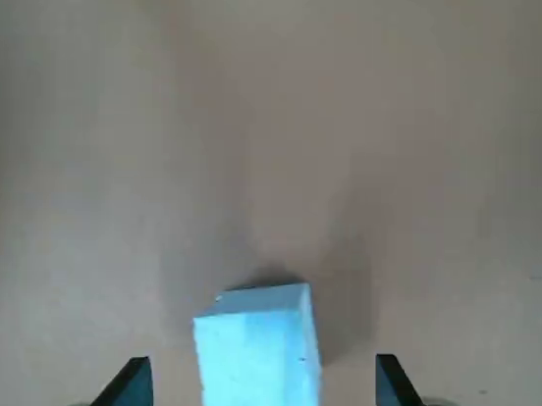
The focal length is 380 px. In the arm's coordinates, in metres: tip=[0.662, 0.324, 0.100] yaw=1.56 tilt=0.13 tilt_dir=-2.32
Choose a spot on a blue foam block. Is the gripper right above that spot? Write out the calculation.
Blue foam block: at (257, 366)
Spot straight below the gripper: (278, 330)
Error right in the picture ≈ -0.011 m
Error up in the picture ≈ -0.018 m
Picture right, in the arm's axes = (cos(yaw), sin(yaw)) = (cos(1.56), sin(1.56)) = (0.011, 1.000)
Picture up, in the arm's axes = (-sin(yaw), cos(yaw)) = (-1.000, 0.011)
Move = error right × picture right + error up × picture up = -0.011 × (0.011, 1.000) + (-0.018) × (-1.000, 0.011) = (0.018, -0.011) m
Target = tip + move = (0.662, 0.324) + (0.018, -0.011) = (0.680, 0.313) m
Length of the move = √(0.018² + (-0.011)²) = 0.021 m
Lined up (within 0.02 m)? 0.021 ≥ 0.02, so no
